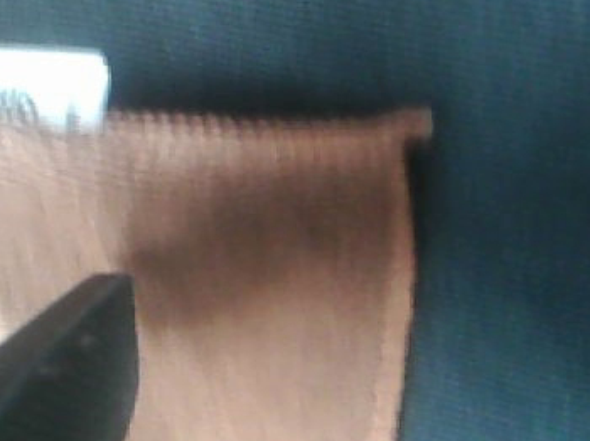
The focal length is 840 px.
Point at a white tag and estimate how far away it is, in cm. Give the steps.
Location: (27, 86)
Endpoints: (21, 124), (26, 47)
Span in pixels = √((26 - 21)² + (124 - 47)²) = 77 px
Physical span ≈ 1.2 cm
Distance from the camera = focal length × physical span / span in pixels = 840 × 1.2 / 77 = 13.1 cm
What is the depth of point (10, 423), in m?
0.082
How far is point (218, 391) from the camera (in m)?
0.132
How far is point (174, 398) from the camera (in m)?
0.133
